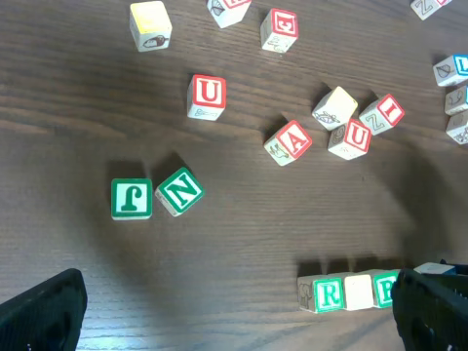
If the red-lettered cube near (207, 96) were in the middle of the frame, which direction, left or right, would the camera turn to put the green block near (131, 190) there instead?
Left.
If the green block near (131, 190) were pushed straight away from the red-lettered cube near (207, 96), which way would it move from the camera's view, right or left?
Left.
